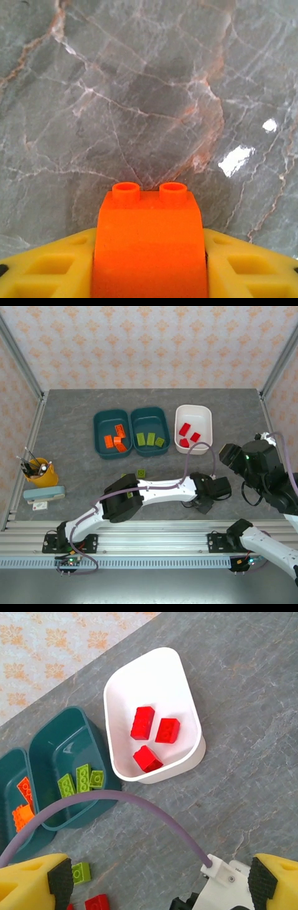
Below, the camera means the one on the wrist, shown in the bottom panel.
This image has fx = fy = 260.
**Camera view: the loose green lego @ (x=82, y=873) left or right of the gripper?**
Left.

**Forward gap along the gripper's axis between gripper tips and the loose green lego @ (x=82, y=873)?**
25.4 cm.

